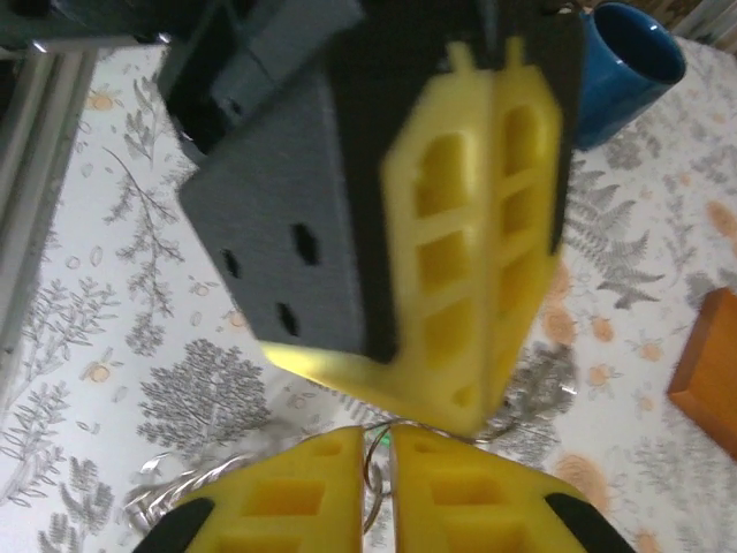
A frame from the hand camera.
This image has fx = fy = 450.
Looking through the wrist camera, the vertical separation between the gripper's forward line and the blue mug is 5 cm up.
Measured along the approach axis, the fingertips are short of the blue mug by 30 cm.
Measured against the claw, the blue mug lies right.
